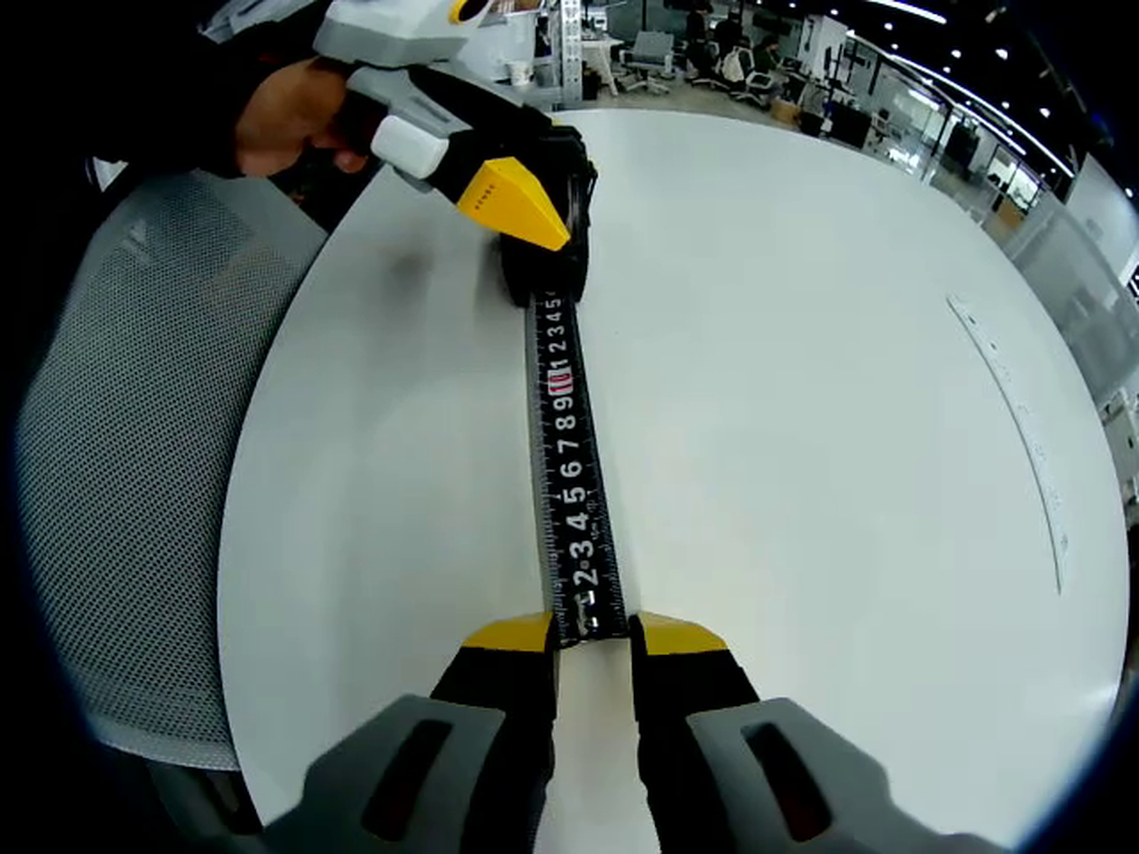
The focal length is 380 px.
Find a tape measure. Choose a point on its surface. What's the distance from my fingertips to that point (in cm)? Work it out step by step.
Where the fingertips would meet: pixel (595, 610), depth ≈ 12.5 cm
Tape measure: pixel (575, 534), depth ≈ 12.7 cm
Forward = object depth − fingertip depth = 12.7 − 12.5 = 0.2 cm
Right of the fingertips ≈ -0.7 cm
Down from the fingertips ≈ -2.9 cm
Total distance = √(forward² + right² + down²) = √(0.2² + (-0.7)² + (-2.9)²) = 3.0 cm
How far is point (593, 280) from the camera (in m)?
0.205
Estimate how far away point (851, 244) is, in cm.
24.0
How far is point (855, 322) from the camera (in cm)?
19.3
